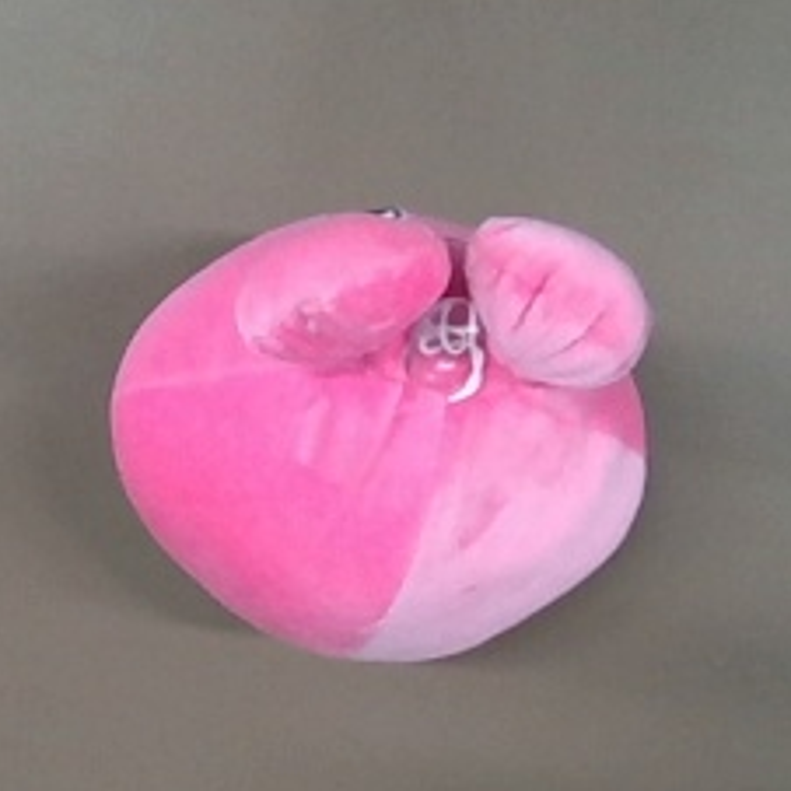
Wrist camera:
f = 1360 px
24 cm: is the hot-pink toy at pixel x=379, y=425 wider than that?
No
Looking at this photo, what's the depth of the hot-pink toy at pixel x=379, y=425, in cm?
39.9 cm
